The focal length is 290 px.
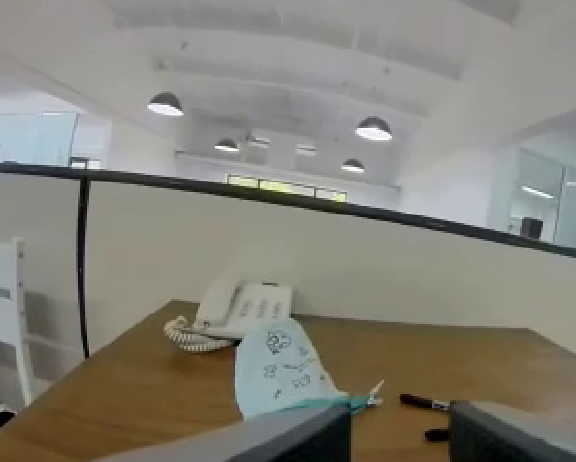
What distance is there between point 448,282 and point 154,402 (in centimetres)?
66.3

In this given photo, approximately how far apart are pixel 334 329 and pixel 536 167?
4315 millimetres

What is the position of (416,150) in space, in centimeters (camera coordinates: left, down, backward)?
(-223.8, -154.9, -498.0)

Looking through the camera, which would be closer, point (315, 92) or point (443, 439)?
point (443, 439)

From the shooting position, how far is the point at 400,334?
59.9 cm

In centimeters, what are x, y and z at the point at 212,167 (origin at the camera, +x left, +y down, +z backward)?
(152.3, -123.8, -619.2)

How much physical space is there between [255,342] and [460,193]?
4223 mm

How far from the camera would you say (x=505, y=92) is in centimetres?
269.3

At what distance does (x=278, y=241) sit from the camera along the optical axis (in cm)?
69.8

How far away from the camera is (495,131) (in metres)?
2.902

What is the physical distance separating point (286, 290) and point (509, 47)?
403.6 cm

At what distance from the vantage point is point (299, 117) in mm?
5707

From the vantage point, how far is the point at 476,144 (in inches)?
133.82

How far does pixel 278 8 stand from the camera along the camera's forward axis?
3563 millimetres

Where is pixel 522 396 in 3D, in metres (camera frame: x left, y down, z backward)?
(-0.353, 0.272, -0.316)

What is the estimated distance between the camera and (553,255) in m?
0.620

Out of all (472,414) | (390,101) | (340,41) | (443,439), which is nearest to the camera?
(472,414)

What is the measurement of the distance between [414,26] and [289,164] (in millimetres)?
3460

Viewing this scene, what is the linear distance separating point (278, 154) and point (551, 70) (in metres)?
4.913

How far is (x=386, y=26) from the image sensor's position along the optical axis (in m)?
3.333

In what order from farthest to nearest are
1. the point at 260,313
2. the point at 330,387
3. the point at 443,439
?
the point at 260,313
the point at 330,387
the point at 443,439

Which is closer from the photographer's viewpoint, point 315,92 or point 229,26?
point 229,26

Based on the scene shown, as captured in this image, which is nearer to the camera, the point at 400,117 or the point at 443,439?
the point at 443,439
